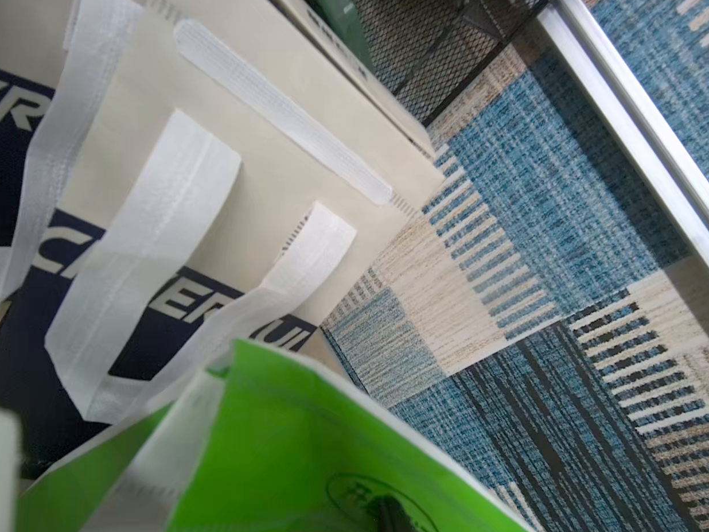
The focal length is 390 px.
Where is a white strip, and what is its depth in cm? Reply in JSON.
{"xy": [205, 51], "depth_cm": 11.9}
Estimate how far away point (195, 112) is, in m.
0.127
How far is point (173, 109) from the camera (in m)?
0.125
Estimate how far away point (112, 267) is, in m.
0.132
